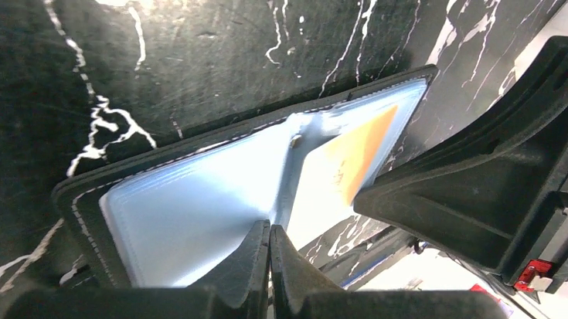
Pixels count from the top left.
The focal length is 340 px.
[INFO] the card holder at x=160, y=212 left/right of gripper: left
[INFO] the card holder camera distance: 10.2 centimeters
